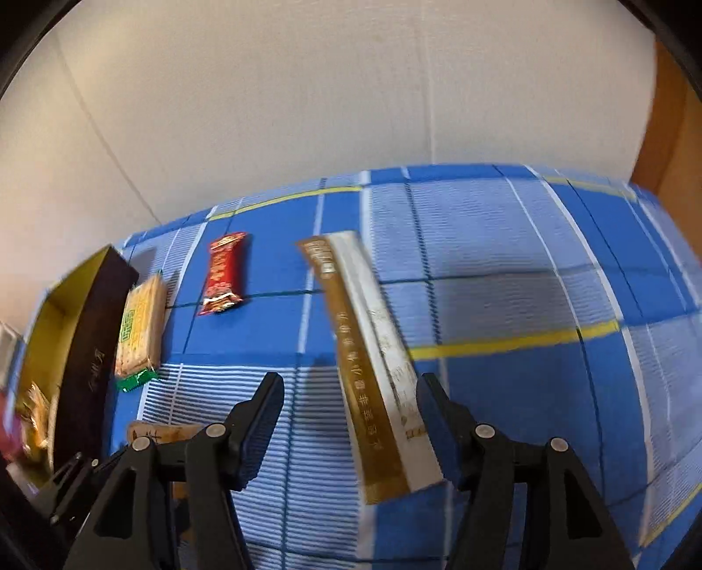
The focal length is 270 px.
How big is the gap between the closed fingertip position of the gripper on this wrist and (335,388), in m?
0.01

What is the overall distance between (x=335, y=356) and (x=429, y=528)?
0.344 feet

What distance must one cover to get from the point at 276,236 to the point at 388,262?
99 mm

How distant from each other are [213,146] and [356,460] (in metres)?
0.33

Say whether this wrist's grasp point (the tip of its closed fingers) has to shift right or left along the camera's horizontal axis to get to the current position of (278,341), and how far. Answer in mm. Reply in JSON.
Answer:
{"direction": "left", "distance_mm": 45}

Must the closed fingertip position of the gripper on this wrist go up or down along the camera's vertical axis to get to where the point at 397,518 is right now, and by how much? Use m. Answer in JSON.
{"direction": "down", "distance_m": 0.063}

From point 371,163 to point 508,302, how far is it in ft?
0.72

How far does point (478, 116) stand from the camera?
0.694ft

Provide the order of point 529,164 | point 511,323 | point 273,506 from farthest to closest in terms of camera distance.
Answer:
point 529,164 > point 511,323 > point 273,506

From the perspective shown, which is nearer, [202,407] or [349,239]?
[202,407]

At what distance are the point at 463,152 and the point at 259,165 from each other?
0.777 feet

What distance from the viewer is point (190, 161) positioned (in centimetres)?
25.2

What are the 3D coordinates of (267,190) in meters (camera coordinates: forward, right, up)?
(0.259, -0.088, 0.122)

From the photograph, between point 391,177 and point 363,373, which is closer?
point 363,373

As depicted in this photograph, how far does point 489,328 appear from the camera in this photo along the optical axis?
0.449ft

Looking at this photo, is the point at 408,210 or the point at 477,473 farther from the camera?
the point at 408,210

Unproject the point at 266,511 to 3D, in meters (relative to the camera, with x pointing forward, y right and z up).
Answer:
(0.105, -0.043, -0.107)

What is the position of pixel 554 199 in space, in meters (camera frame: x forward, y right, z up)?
(0.174, 0.182, 0.095)

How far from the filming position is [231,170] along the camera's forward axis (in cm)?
27.2

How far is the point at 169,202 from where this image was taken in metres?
0.30

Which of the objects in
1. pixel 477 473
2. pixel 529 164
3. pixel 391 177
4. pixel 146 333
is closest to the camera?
pixel 477 473

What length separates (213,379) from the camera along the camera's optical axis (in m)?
0.15

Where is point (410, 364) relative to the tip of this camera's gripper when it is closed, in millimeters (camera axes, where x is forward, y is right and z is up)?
(6, 31, 6)

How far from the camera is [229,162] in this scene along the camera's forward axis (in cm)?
26.3

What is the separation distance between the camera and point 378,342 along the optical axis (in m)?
0.14

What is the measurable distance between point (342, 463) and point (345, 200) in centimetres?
19.8

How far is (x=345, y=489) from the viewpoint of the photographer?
0.11 m
